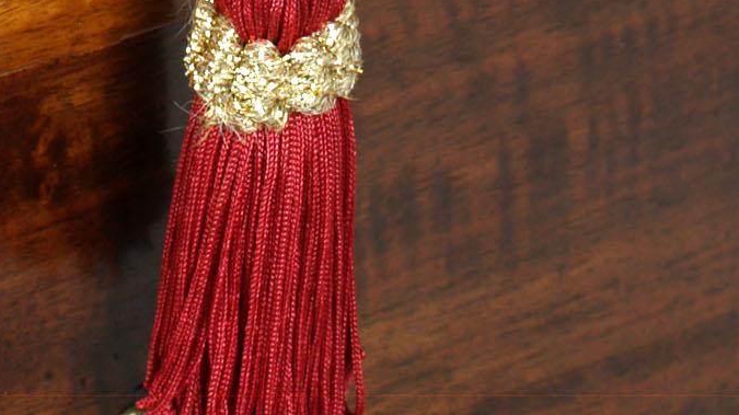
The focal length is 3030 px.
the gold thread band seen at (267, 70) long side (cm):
2.8
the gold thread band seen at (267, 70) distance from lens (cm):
49.2
